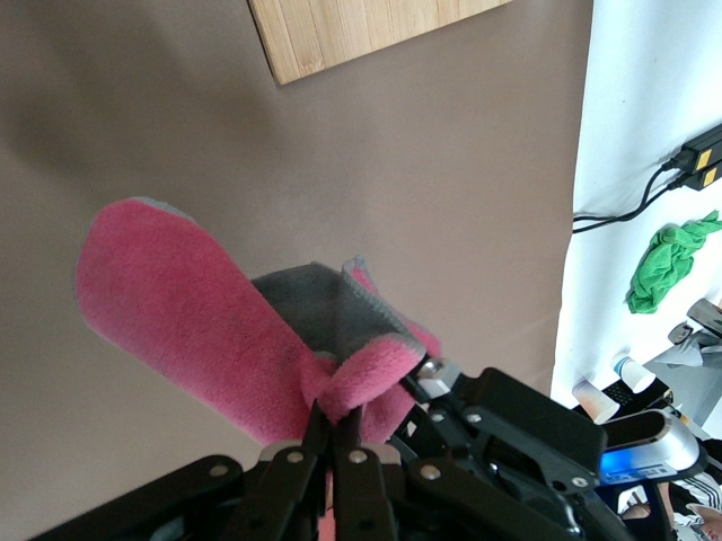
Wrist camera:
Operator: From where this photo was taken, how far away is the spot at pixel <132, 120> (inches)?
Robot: 13.3
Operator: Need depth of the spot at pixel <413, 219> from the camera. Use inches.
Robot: 20.7
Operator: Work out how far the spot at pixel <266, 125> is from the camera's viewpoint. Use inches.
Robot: 15.2
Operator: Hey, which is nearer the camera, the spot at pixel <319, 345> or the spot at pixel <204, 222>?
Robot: spot at pixel <319, 345>
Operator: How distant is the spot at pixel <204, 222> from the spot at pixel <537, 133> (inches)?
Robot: 15.8
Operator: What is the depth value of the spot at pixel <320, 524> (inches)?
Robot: 4.9
